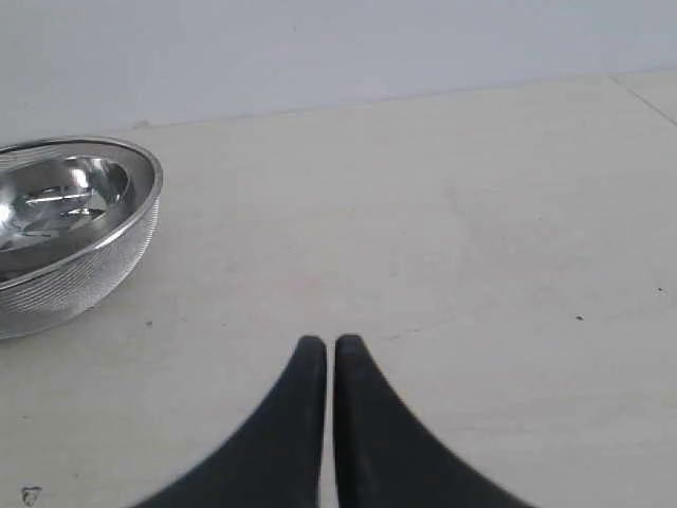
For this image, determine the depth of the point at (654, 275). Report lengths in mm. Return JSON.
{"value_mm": 347}
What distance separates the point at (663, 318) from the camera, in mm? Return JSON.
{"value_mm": 316}
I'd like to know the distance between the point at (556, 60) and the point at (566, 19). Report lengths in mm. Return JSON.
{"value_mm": 48}
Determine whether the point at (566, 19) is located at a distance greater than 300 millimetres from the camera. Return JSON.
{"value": true}
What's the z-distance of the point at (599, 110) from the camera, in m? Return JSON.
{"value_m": 0.561}
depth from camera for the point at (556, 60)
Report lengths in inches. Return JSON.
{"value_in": 24.8}
